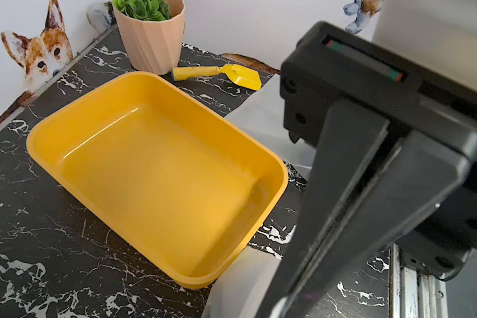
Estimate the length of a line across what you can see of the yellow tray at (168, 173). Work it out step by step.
True size ~ 34.4 cm
Edge pixels: (78, 98), (250, 238)
Size in the image = sqrt((250 - 78)**2 + (238 - 98)**2) = 222 px
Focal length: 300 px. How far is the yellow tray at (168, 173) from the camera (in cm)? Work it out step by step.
Depth = focal length * true size / size in the image = 300 * 34.4 / 222 = 46.5 cm
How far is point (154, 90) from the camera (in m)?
0.55
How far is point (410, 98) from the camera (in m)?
0.10
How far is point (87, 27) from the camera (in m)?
0.67
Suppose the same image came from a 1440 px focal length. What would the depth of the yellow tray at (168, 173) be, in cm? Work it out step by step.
Depth = focal length * true size / size in the image = 1440 * 34.4 / 222 = 223.1 cm
